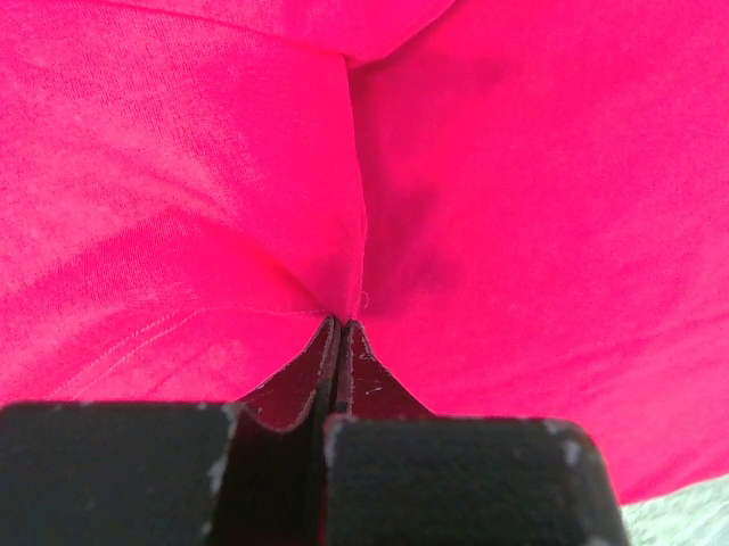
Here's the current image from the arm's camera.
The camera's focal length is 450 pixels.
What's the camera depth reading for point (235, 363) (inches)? 7.2 in
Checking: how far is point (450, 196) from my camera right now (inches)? 6.7 in
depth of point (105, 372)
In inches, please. 6.7 in
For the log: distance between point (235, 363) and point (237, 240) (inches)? 2.2 in
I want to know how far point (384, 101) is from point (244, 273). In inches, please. 3.1 in
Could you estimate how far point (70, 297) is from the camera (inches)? 6.1 in
